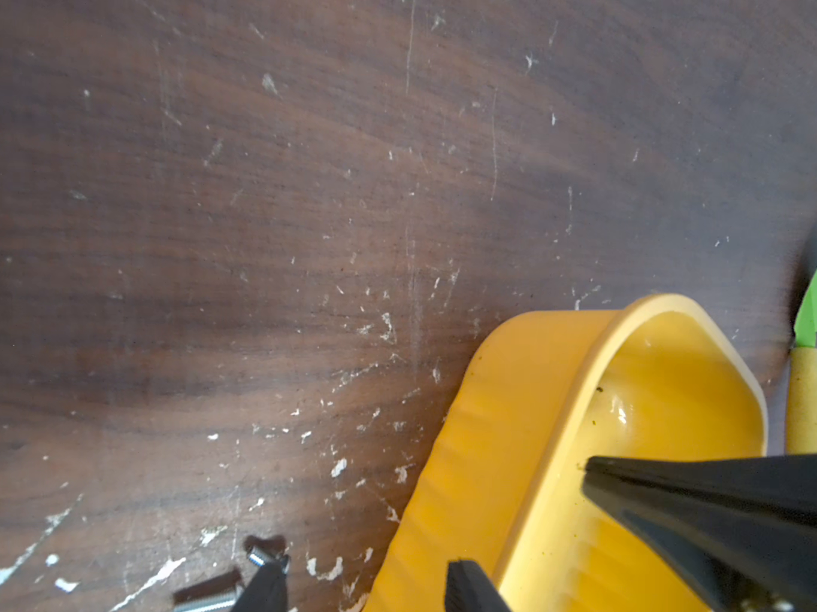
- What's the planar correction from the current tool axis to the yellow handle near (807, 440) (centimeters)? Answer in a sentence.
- It's 37.7 cm to the right and 12.6 cm down.
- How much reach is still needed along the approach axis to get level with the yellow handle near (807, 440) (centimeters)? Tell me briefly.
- Approximately 21.0 cm.
